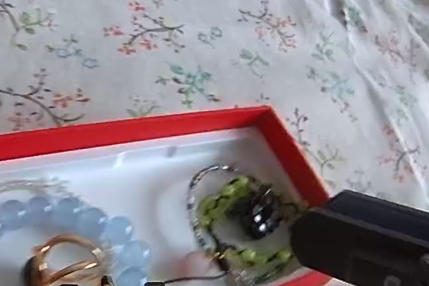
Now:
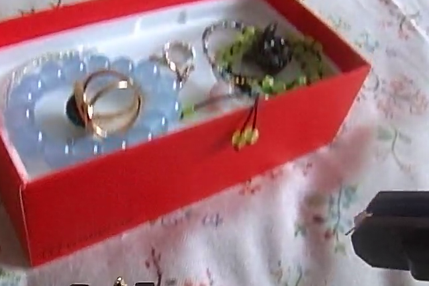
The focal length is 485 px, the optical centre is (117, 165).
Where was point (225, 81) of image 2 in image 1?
[203, 249]
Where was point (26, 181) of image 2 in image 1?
out of view
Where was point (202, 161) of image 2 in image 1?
out of view
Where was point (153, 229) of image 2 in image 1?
out of view
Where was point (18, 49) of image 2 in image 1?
out of view
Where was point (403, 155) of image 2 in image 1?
out of view
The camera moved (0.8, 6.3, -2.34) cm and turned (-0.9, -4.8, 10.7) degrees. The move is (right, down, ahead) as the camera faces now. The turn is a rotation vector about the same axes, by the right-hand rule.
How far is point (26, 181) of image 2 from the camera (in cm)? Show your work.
In image 1: out of view, so can't triangulate
Estimated depth ~ 15.7 cm
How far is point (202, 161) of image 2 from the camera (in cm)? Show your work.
In image 1: out of view, so can't triangulate
Estimated depth ~ 19.7 cm
